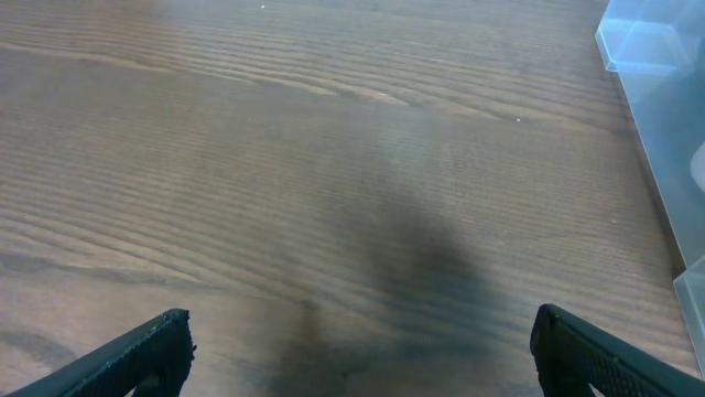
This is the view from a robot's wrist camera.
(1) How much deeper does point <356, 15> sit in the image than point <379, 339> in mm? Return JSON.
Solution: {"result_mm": 194}
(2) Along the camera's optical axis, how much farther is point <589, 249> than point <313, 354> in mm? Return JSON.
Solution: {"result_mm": 32}
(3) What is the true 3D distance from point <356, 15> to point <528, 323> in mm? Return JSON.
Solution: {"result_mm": 342}
